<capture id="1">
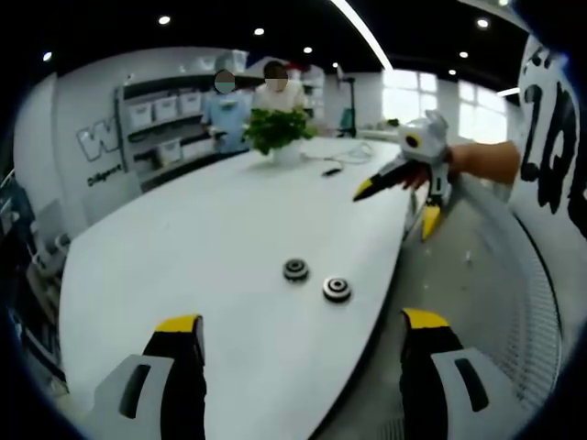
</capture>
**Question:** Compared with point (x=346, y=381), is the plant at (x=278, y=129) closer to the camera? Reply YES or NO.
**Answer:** NO

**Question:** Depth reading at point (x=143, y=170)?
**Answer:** 195.2 cm

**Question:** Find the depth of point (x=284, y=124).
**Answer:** 81.0 cm

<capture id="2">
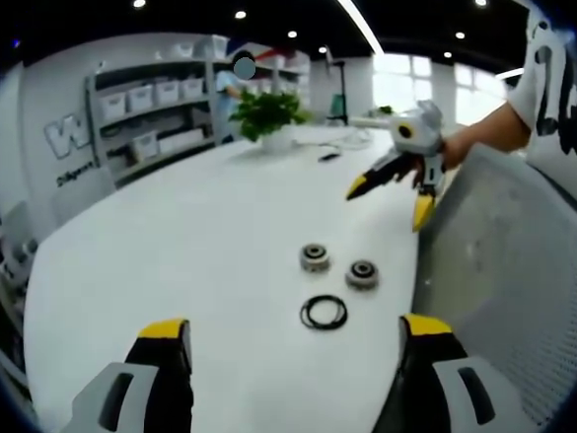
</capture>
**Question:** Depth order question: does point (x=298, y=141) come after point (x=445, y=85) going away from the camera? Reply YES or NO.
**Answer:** NO

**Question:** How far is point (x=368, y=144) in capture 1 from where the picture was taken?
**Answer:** 151.7 cm

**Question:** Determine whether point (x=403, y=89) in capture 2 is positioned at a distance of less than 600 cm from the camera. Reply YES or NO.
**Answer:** YES

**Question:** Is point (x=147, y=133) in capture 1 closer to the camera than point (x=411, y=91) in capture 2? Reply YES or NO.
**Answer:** YES

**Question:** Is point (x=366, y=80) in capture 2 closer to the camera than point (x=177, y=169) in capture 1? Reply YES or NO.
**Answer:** NO

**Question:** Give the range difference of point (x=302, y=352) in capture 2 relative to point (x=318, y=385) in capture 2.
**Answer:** 3.2 cm

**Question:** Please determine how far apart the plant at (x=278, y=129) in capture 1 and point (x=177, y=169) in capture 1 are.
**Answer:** 221.5 cm

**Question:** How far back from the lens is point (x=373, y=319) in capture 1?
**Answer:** 23.6 cm

